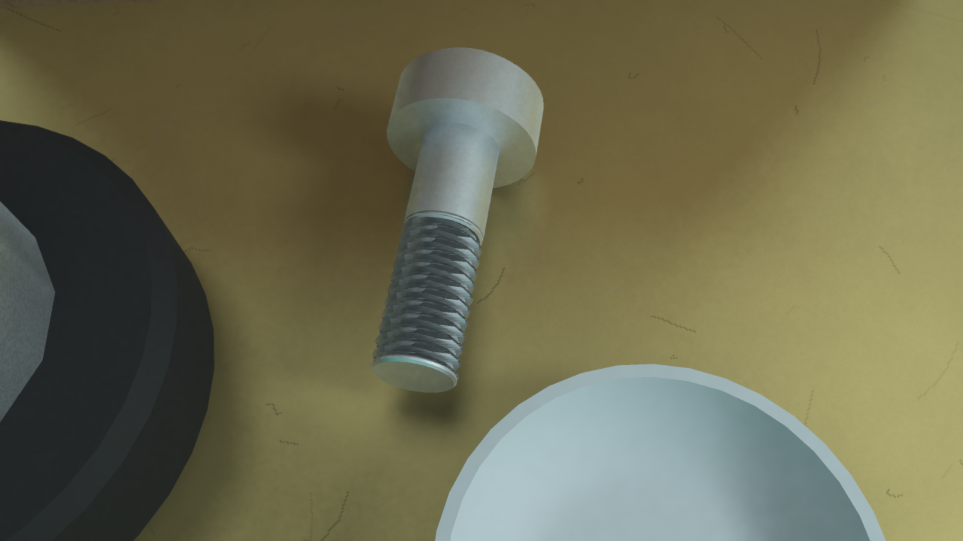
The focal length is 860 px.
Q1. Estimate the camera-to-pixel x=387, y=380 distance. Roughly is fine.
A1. 19 cm

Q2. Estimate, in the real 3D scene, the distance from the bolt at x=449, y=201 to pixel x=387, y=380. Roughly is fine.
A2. 4 cm

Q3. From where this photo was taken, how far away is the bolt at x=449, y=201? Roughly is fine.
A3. 20 cm

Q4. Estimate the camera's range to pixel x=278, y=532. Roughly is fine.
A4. 19 cm

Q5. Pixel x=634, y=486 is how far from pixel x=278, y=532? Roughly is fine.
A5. 8 cm

